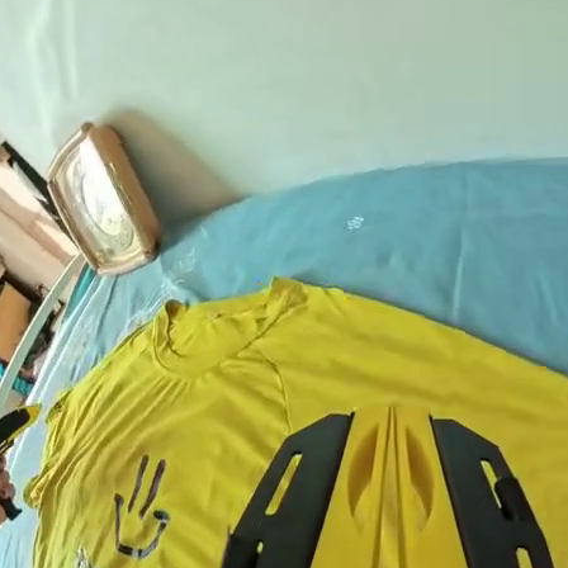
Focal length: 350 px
Tell me the distance from the camera to the spot at x=530, y=303. Round it.

31 cm.

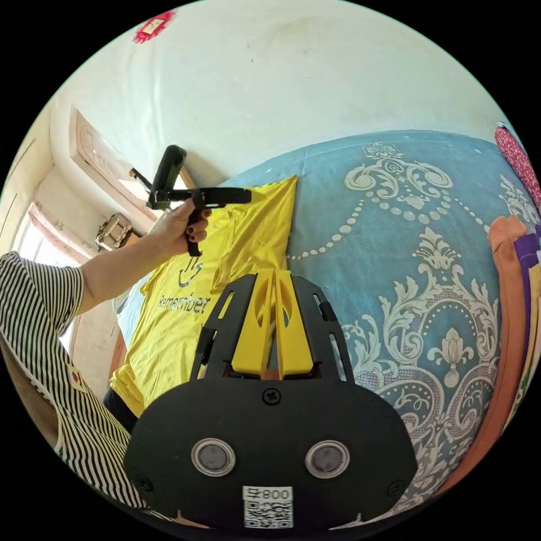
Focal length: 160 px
Tell me the distance from the camera to the spot at x=210, y=225. Round it.

60 cm.

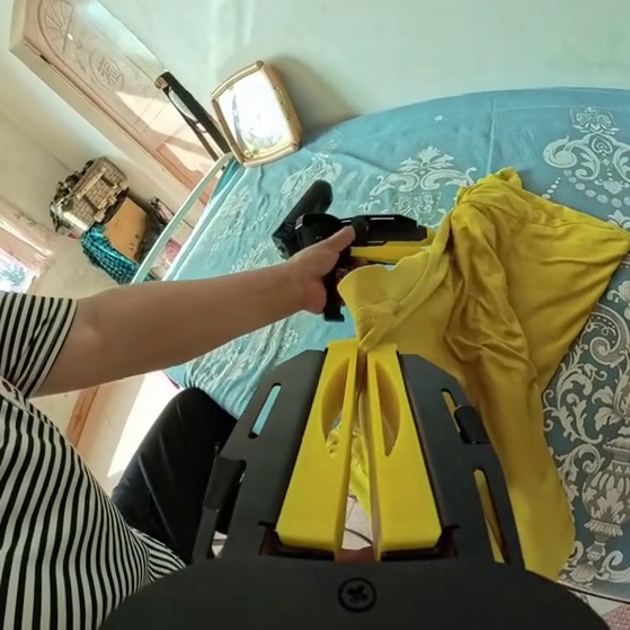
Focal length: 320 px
Tell me the distance from the camera to the spot at x=436, y=114. Round it.

85 cm.

